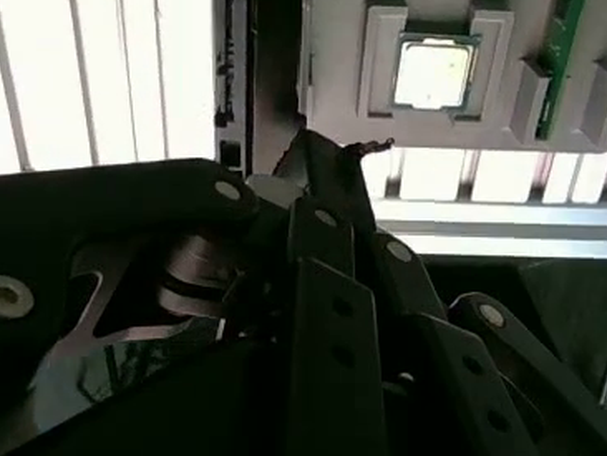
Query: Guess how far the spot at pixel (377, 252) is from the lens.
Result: 12.3 cm
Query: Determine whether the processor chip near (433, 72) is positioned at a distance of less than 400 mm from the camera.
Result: Yes
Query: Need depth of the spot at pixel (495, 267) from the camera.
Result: 138.5 cm
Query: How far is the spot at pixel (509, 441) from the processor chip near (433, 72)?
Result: 24.5 cm
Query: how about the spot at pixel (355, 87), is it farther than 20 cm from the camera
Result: Yes
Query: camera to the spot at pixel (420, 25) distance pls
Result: 30.3 cm
